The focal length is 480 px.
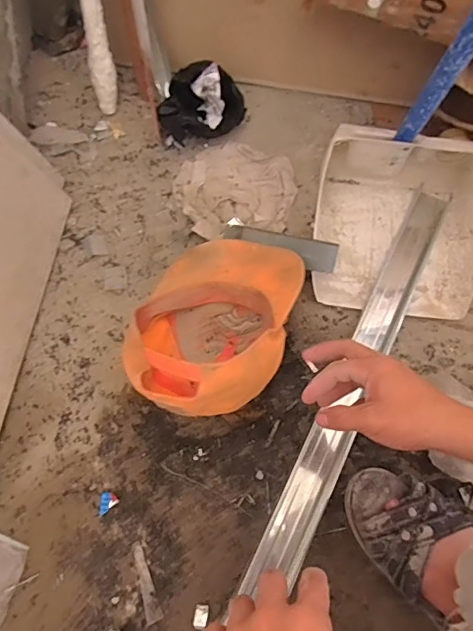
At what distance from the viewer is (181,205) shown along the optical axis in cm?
68.1

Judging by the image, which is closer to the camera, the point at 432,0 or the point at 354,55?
the point at 432,0

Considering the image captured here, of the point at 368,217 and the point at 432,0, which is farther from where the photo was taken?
the point at 368,217

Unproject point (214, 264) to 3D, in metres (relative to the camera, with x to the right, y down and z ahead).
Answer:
(-0.028, -0.067, 0.621)

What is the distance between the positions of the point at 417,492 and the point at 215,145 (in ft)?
1.794

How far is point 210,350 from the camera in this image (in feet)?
2.034

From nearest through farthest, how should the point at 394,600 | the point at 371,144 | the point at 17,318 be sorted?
the point at 394,600
the point at 17,318
the point at 371,144

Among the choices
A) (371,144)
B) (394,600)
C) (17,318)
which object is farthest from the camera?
(371,144)

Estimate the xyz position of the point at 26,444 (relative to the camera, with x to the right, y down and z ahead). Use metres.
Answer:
(-0.251, 0.154, 0.570)

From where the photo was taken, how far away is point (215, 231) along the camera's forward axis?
662 millimetres

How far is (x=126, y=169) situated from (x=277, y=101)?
26.6cm

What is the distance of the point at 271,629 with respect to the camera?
0.252m

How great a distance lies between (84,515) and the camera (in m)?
0.549

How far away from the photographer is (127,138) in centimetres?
72.2

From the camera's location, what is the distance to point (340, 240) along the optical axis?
67.4 centimetres

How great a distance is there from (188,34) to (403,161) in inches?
15.37

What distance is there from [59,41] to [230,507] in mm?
753

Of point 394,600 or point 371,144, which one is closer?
point 394,600

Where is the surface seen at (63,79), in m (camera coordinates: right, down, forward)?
(-0.273, -0.372, 0.753)

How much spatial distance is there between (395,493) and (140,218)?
48.7 cm

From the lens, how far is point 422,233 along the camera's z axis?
67.6 cm

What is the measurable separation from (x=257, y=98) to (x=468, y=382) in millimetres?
526

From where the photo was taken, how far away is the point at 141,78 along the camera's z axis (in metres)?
0.712
